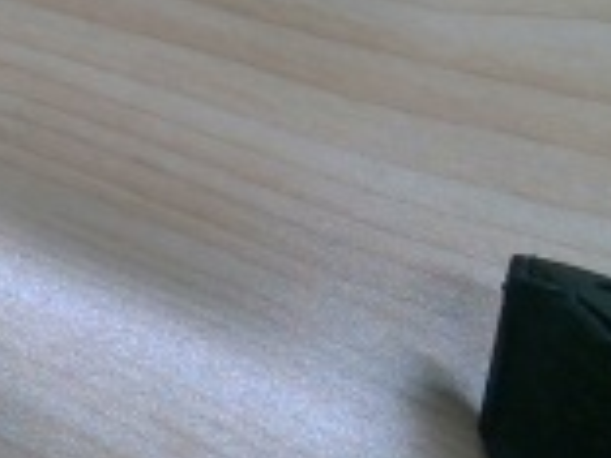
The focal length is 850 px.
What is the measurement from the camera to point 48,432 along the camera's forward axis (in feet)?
0.324

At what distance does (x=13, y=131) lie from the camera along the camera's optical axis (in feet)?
0.392

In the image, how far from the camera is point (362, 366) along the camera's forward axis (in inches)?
4.41

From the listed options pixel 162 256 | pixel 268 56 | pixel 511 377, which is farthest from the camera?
pixel 268 56

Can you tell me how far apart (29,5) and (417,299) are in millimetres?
75

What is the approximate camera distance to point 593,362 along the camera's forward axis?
82mm

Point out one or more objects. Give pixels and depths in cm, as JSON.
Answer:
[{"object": "wooden table", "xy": [166, 60], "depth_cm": 13.1}]

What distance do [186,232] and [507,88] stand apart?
0.056m

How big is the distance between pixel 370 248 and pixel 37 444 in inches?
2.05

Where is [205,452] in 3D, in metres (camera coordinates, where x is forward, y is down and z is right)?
(0.102, 0.027, -0.012)

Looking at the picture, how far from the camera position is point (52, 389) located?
0.101 meters

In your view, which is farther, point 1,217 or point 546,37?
point 546,37

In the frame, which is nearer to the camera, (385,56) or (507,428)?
(507,428)

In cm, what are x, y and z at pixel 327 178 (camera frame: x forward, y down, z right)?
(12.6, -0.7, 0.2)

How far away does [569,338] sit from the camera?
0.085 metres

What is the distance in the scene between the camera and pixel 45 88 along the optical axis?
0.125 meters

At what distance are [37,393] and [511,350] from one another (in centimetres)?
5.4

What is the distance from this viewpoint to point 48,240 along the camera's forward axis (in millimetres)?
112
